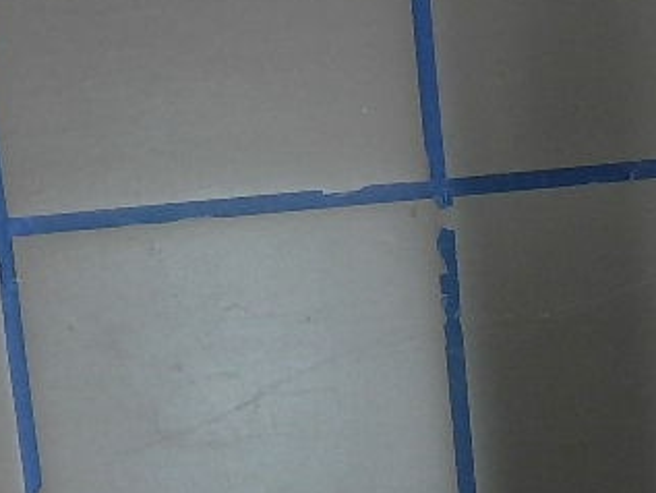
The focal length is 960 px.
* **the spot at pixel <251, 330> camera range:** 533 millimetres
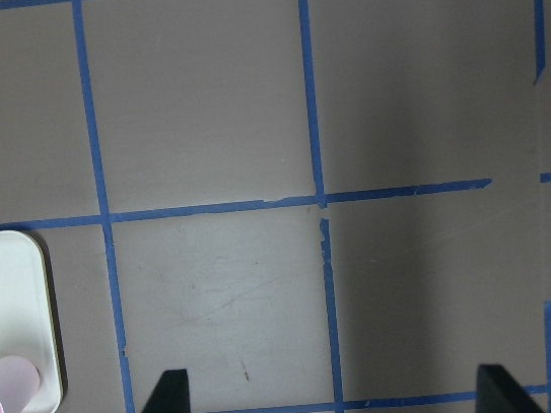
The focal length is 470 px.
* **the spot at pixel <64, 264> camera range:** 540 millimetres
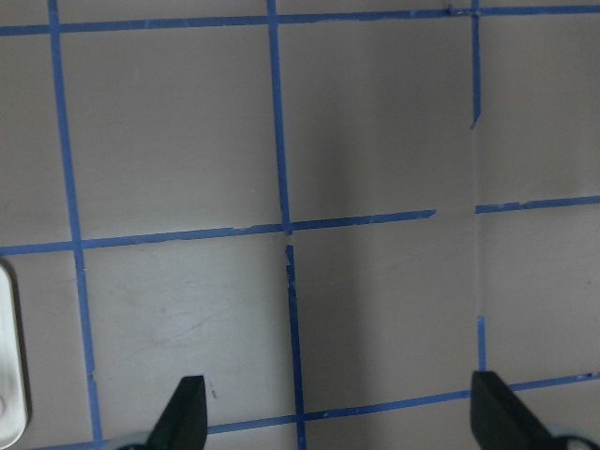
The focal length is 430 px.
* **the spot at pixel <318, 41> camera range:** 509 millimetres
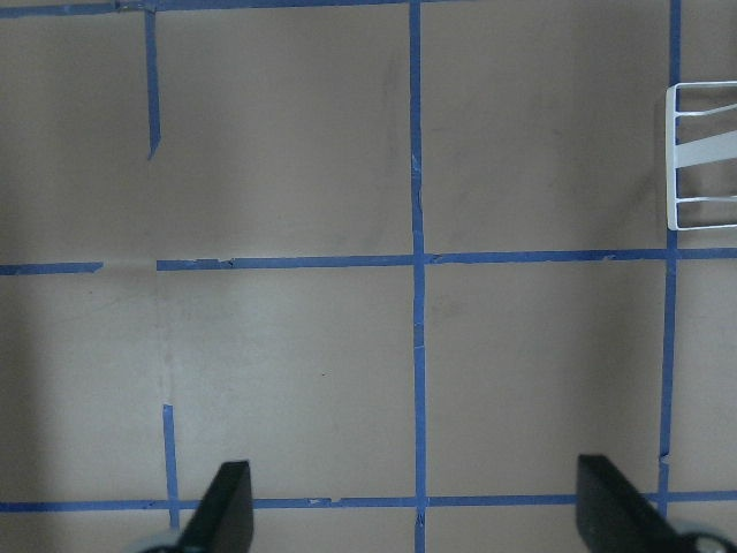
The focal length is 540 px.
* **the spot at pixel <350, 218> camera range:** 505 millimetres
